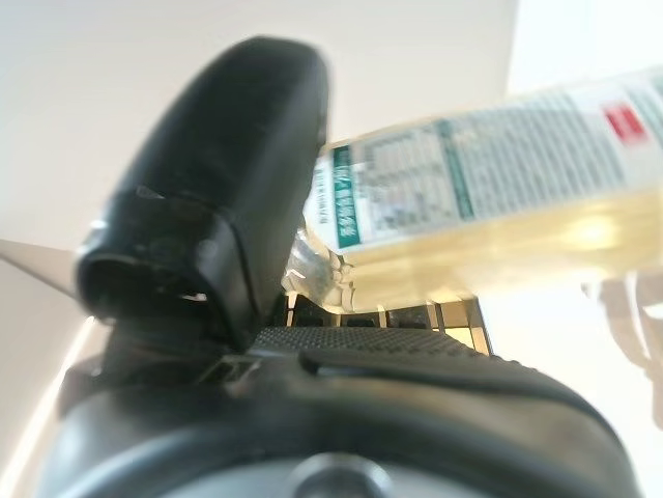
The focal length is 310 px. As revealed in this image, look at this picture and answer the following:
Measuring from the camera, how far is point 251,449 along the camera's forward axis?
4.4cm

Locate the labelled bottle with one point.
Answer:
(497, 175)
